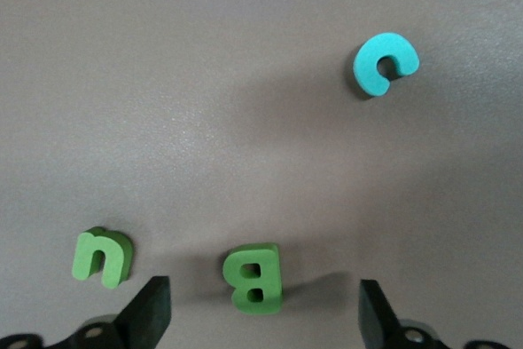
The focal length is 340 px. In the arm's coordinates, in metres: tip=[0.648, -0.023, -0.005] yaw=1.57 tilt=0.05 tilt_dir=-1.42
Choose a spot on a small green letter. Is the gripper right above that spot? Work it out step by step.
Small green letter: pixel (251, 267)
Where the gripper would land: (264, 297)
Error right in the image ≈ -0.006 m
Error up in the image ≈ 0.016 m
Image right, in the arm's axes = (cos(yaw), sin(yaw)) = (cos(1.57), sin(1.57)) = (0.001, 1.000)
Image up, in the arm's axes = (-sin(yaw), cos(yaw)) = (-1.000, 0.001)
Move = error right × image right + error up × image up = -0.006 × (0.001, 1.000) + 0.016 × (-1.000, 0.001) = (-0.016, -0.006) m
New position = tip + move = (0.648, -0.023) + (-0.016, -0.006) = (0.632, -0.029) m
Distance to move = √((-0.016)² + (-0.006)²) = 0.017 m
Lined up (within 0.02 m)? 0.017 < 0.02, so yes
